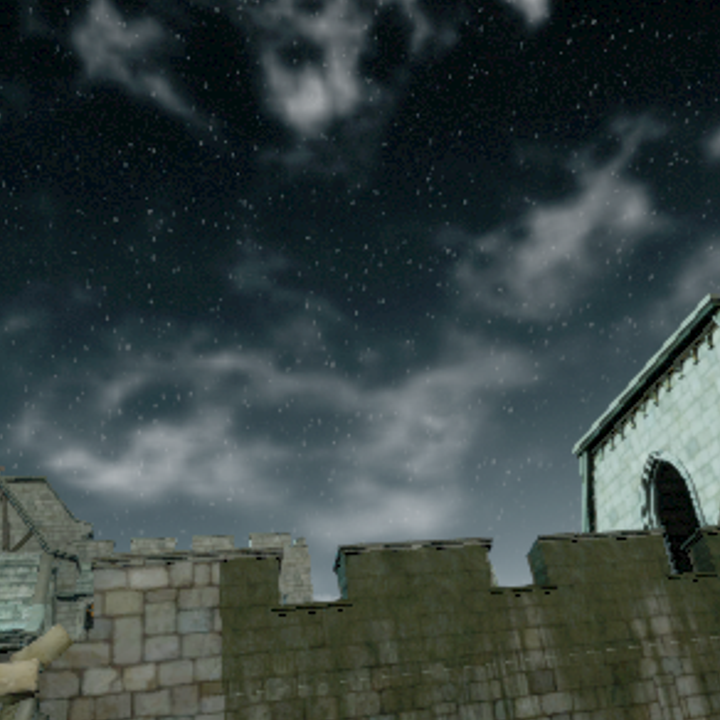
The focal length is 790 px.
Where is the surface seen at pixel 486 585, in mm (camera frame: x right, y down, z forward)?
(1943, 3470, 11593)

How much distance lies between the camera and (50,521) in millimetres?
52714

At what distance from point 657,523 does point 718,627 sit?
4.83 metres

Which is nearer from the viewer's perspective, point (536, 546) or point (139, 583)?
point (139, 583)

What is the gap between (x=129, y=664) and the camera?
10240 millimetres

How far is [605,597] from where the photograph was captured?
11.8 m

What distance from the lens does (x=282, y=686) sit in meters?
10.3

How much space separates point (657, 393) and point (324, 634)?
9654mm

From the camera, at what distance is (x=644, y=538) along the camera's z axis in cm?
1255

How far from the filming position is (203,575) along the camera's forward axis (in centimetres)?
1102

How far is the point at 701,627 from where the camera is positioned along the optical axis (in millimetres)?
11767

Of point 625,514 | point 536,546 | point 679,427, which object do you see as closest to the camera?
point 536,546

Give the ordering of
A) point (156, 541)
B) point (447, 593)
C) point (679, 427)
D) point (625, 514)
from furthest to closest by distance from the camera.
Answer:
1. point (156, 541)
2. point (625, 514)
3. point (679, 427)
4. point (447, 593)

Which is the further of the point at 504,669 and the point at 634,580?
the point at 634,580

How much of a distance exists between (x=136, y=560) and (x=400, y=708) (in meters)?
4.02

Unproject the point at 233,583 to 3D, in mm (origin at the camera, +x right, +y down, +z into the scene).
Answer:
(-1658, 3101, 11031)

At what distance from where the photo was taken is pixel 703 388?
590 inches

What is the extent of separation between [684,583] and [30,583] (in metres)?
36.7

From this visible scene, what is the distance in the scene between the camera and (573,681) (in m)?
10.9

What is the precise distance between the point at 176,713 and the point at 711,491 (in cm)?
1042

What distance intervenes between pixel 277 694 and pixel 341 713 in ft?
2.87

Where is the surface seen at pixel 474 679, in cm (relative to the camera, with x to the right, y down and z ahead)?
(163, 461, 1075)

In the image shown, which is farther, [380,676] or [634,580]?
[634,580]
